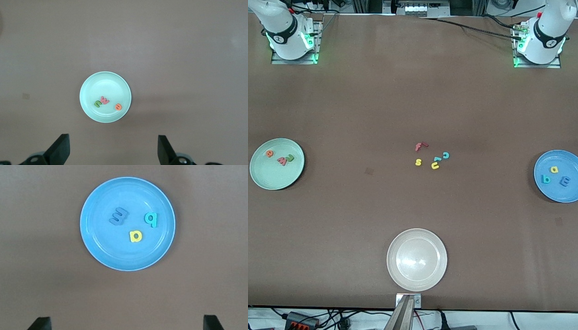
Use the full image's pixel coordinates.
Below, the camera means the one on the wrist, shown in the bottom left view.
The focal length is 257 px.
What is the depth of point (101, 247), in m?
0.55
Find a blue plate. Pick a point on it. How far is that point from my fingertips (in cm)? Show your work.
Where the fingertips would meet: at (128, 320), depth ≈ 16.4 cm
Blue plate: at (110, 250), depth ≈ 55.5 cm
Ahead = object depth - fingertip depth = 55.5 - 16.4 = 39.1 cm
Right of the fingertips ≈ -6.5 cm
Down from the fingertips ≈ -0.5 cm
Distance = √(ahead² + right² + down²) = √(39.1² + (-6.5)² + (-0.5)²) = 39.6 cm
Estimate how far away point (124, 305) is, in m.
0.58
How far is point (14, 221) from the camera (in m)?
0.56
